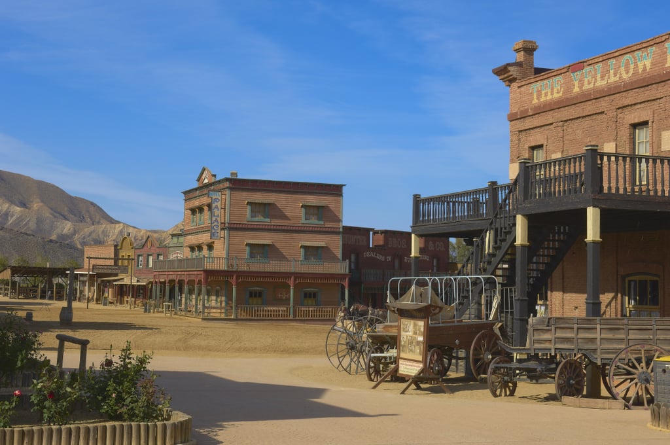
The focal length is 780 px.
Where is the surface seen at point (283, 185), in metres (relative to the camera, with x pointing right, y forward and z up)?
(-3.27, 49.88, 2.35)

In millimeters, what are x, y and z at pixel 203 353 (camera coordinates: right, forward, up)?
(-4849, 28844, -4825)

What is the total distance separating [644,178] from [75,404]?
640 inches

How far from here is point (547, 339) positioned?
54.1 feet

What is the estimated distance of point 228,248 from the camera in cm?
4850

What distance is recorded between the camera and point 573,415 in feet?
46.8

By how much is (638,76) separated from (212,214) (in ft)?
102

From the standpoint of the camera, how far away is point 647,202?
18766 mm

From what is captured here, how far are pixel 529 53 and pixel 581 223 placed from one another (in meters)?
7.85

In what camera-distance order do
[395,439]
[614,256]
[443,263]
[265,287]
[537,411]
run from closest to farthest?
[395,439] < [537,411] < [614,256] < [265,287] < [443,263]

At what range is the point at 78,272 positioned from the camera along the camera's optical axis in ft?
258

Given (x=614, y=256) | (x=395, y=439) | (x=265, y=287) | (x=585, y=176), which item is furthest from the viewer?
(x=265, y=287)

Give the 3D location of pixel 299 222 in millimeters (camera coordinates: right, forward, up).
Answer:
(-2235, 50062, 21)

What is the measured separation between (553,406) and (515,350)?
1.88 meters

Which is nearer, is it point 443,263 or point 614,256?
point 614,256

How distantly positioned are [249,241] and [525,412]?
35.7 m

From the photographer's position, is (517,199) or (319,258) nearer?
(517,199)

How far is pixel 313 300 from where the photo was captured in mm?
50094

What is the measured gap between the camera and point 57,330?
32.4 meters

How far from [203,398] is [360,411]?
3276 millimetres

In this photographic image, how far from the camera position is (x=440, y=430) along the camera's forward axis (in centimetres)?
1218

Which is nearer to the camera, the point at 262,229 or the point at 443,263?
the point at 262,229

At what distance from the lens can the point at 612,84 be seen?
23.1 meters
